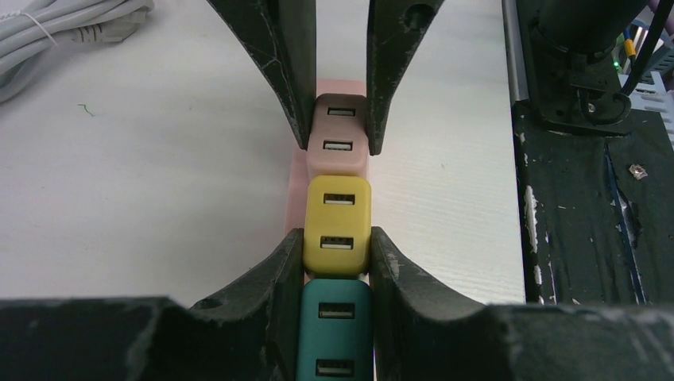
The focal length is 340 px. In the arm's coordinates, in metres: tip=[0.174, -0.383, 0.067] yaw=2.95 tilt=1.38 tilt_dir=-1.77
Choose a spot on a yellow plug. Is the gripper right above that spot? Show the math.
Yellow plug: pixel (338, 224)
Going straight down, the gripper lands at: (338, 234)
Error right in the image: about 0.000 m
Error up in the image: about -0.003 m
Image right, in the arm's axes = (cos(yaw), sin(yaw)) = (cos(2.95), sin(2.95)) = (-0.982, 0.190)
Image up, in the arm's axes = (-sin(yaw), cos(yaw)) = (-0.190, -0.982)
Move = error right * image right + error up * image up = 0.000 * (-0.982, 0.190) + (-0.003) * (-0.190, -0.982) = (0.001, 0.003) m
Target = tip + move = (0.174, -0.383) + (0.001, 0.003) = (0.175, -0.380) m
Distance to move = sqrt(0.001^2 + 0.003^2) = 0.003 m
Lined up (within 0.02 m)? 0.003 < 0.02, so yes
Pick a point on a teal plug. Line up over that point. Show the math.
Teal plug: pixel (335, 313)
Going straight down, the gripper lands at: (338, 234)
Error right in the image: about -0.001 m
Error up in the image: about -0.036 m
Image right, in the arm's axes = (cos(yaw), sin(yaw)) = (cos(2.95), sin(2.95)) = (-0.982, 0.190)
Image up, in the arm's axes = (-sin(yaw), cos(yaw)) = (-0.190, -0.982)
Move = error right * image right + error up * image up = -0.001 * (-0.982, 0.190) + (-0.036) * (-0.190, -0.982) = (0.008, 0.035) m
Target = tip + move = (0.174, -0.383) + (0.008, 0.035) = (0.182, -0.348) m
Distance to move = sqrt(0.008^2 + 0.035^2) = 0.036 m
Lined up already (within 0.02 m)? 0.036 >= 0.02, so no
